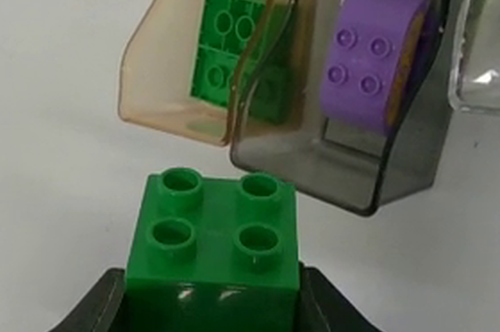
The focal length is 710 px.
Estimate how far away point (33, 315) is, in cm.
57.6
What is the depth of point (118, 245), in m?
0.495
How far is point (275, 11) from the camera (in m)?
0.329
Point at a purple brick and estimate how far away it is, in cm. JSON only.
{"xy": [381, 20], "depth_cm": 29.2}
